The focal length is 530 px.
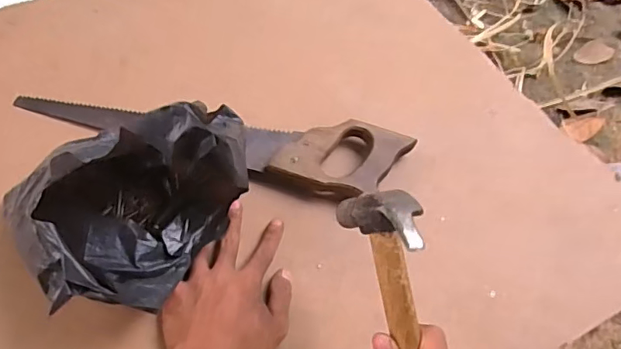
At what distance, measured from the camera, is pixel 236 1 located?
0.725 metres

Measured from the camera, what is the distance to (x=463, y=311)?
1.715 ft

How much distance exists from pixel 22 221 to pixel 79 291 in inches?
3.01

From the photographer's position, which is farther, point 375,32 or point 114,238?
point 375,32

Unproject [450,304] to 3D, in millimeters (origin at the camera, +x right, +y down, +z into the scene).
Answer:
(130, 125, 525)

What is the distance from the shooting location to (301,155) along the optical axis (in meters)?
0.557

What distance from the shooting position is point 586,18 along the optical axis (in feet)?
4.294

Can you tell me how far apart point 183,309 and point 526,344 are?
0.315 metres

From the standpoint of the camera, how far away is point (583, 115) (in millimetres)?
1142

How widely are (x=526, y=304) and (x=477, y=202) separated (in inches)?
4.61

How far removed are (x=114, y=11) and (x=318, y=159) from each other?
35.5 cm

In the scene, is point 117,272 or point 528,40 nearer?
point 117,272

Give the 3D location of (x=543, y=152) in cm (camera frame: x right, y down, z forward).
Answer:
(26.6, -2.5, 65.3)

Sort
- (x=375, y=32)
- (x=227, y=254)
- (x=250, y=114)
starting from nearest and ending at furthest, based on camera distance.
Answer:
(x=227, y=254) < (x=250, y=114) < (x=375, y=32)

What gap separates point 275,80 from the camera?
0.662m

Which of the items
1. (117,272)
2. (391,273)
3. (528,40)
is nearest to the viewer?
(391,273)

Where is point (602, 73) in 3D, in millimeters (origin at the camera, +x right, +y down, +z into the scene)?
(619, -218, 1226)

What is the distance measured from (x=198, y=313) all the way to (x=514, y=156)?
0.410m

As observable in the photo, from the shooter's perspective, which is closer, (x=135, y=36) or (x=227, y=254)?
(x=227, y=254)

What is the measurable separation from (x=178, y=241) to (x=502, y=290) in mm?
320

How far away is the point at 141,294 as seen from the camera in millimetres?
409

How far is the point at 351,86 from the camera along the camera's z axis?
26.72 inches

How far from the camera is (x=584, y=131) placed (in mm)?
1131
